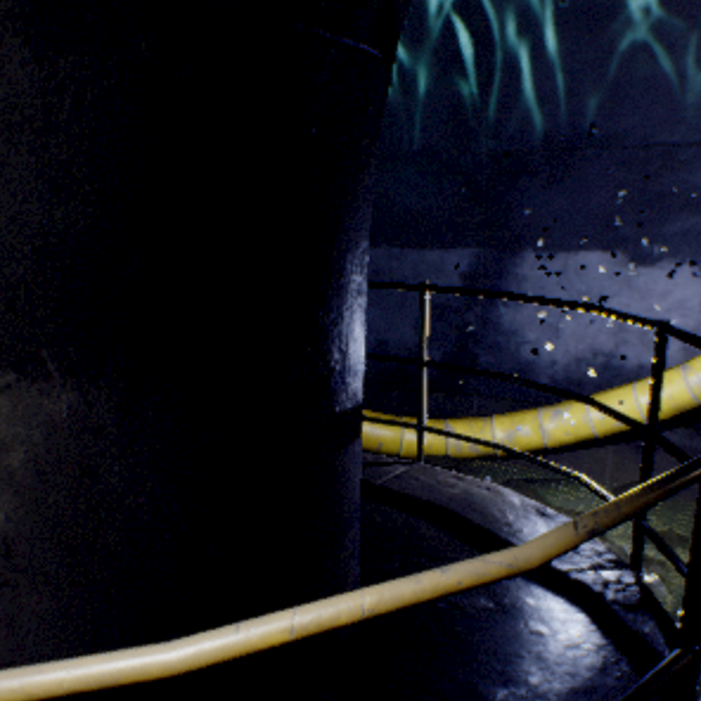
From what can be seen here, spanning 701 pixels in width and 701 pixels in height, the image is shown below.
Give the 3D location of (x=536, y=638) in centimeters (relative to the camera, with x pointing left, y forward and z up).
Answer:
(-80, 307, -123)

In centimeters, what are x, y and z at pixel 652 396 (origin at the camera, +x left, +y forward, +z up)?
(-141, 348, -23)

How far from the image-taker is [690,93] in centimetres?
650

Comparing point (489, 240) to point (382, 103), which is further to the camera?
point (489, 240)

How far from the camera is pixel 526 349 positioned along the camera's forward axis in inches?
312

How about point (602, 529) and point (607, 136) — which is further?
point (607, 136)

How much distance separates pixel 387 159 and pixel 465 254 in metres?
1.26

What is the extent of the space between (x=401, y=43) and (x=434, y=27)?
1.18ft

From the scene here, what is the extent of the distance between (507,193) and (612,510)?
6.76 metres

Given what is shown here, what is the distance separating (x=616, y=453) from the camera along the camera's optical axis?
723 centimetres

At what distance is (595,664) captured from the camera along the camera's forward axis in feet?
9.43

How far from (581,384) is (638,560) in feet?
13.8

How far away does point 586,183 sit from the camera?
288 inches

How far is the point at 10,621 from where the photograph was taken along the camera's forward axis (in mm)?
2241

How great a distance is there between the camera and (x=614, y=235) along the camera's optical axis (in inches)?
286

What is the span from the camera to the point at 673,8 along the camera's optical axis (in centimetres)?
617

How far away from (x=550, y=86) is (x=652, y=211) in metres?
1.46

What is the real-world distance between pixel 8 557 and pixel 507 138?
651 centimetres

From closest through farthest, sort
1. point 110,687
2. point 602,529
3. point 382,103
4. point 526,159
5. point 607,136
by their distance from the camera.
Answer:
1. point 110,687
2. point 602,529
3. point 382,103
4. point 607,136
5. point 526,159

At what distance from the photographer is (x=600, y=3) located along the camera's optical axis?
21.0 feet

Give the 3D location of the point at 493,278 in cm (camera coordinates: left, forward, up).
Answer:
(-152, 802, 70)

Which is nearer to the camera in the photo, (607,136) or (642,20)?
(642,20)

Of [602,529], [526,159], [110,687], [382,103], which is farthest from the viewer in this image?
[526,159]
